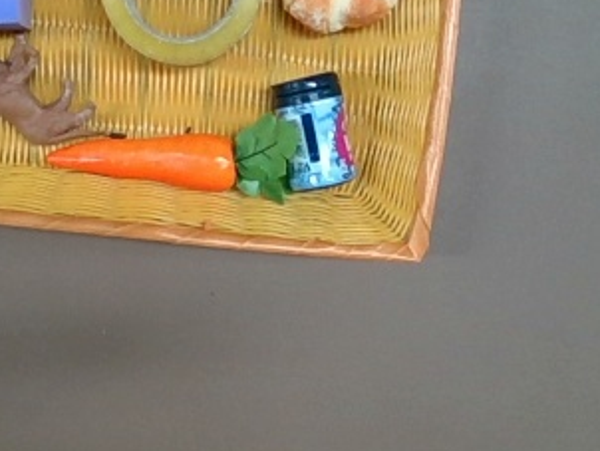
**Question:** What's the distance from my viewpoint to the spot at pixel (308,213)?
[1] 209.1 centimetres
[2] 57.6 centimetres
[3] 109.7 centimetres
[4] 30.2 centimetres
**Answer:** 2

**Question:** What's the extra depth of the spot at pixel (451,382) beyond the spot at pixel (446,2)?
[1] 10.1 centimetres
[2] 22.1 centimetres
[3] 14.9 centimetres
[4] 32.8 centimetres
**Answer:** 1

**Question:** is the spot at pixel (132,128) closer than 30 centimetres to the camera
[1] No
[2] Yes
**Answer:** 1

